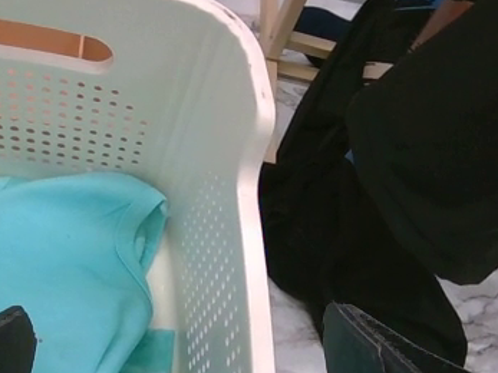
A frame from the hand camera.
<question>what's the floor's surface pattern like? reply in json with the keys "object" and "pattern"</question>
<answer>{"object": "floor", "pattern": "marbled, white with grey veins"}</answer>
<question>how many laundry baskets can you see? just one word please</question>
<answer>one</answer>
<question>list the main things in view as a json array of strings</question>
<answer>["pale laundry basket", "turquoise cloth", "black fabric", "wooden frame", "floor", "dark gripper fingers"]</answer>
<question>Can you tell me the distance from the gripper's fingers to the laundry basket at (230,181)?</question>
<answer>0.154m</answer>
